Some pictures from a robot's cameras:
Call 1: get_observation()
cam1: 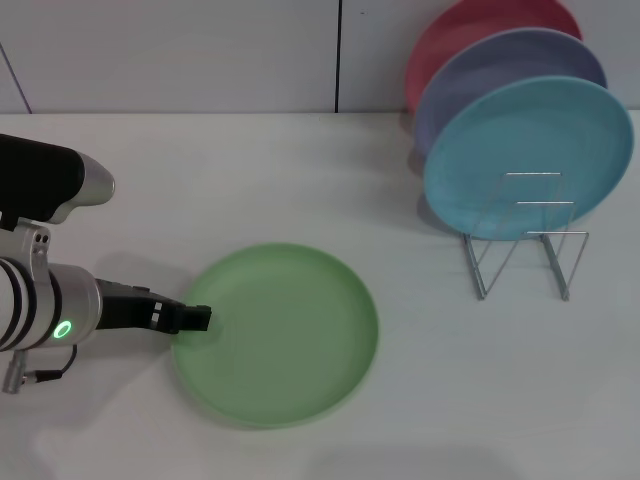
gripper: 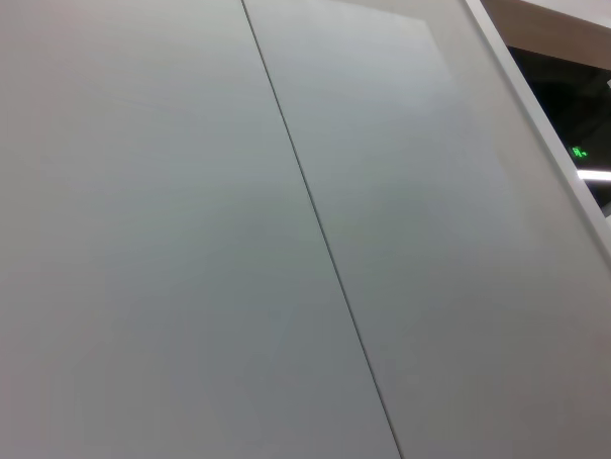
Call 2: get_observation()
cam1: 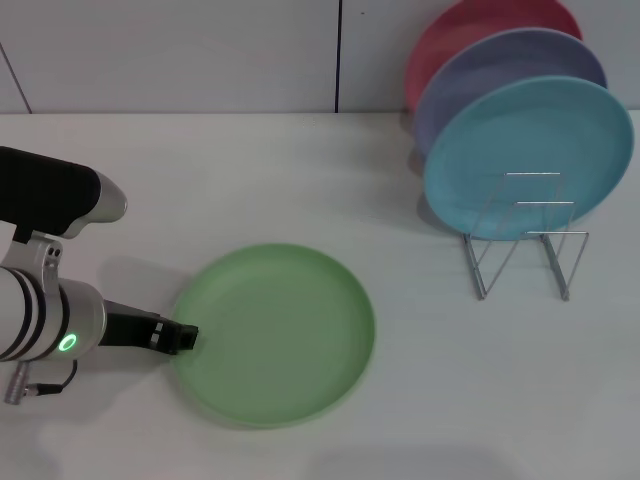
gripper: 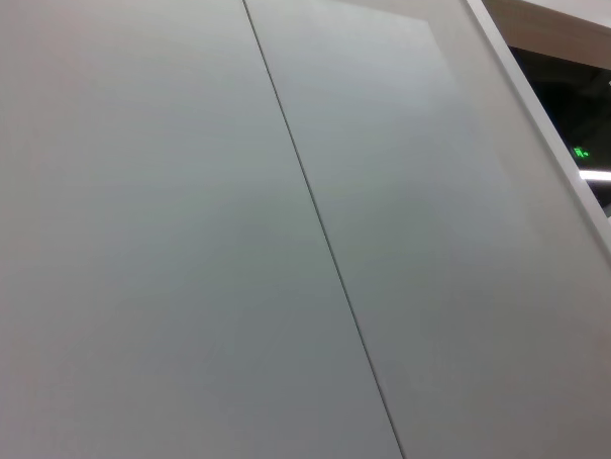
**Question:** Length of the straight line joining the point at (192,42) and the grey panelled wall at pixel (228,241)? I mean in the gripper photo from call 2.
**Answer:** about 11.9 in

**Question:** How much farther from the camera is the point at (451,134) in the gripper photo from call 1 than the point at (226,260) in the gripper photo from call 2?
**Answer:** 15.6 in

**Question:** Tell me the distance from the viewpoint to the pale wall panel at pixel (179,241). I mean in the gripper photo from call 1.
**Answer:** about 26.3 in

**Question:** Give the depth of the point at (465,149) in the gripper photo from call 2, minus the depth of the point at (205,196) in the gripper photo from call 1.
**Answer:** 14.4 in

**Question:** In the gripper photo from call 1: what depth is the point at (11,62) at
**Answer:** about 26.2 in

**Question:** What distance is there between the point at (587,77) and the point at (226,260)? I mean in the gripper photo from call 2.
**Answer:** about 193.1 in

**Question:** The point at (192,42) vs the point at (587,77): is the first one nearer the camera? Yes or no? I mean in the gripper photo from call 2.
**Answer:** yes

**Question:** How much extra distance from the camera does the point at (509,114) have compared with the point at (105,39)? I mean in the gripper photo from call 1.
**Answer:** about 19.3 in

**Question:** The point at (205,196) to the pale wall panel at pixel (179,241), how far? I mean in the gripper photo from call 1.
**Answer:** about 2.9 in

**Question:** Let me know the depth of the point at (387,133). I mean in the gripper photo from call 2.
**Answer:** about 38.4 in

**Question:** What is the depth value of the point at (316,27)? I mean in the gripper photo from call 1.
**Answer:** about 40.0 in

